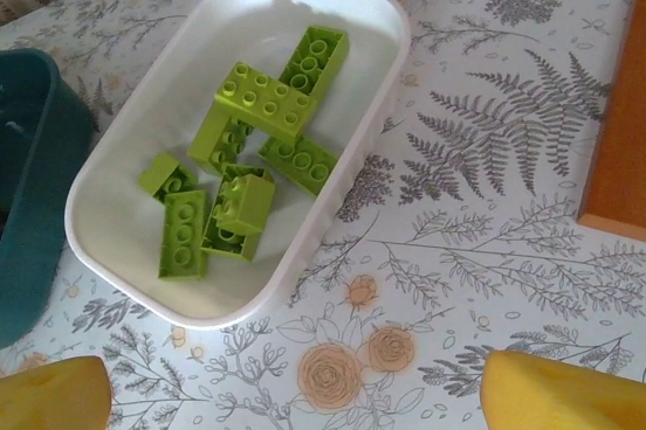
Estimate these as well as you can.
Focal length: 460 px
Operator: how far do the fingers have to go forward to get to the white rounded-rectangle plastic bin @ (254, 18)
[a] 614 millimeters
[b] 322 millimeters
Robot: b
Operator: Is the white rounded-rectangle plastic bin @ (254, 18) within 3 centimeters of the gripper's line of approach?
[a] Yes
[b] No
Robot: b
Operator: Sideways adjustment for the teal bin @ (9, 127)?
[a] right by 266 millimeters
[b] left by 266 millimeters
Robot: b
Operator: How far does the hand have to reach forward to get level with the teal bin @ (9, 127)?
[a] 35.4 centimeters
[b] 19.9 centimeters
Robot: a
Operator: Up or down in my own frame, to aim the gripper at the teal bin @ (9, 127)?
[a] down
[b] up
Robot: a
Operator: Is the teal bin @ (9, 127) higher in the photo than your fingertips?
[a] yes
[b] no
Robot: a
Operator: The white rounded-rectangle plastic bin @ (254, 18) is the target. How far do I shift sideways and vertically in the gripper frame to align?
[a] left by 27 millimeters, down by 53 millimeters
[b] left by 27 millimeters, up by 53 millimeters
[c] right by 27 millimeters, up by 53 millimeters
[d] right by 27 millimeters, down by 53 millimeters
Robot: b
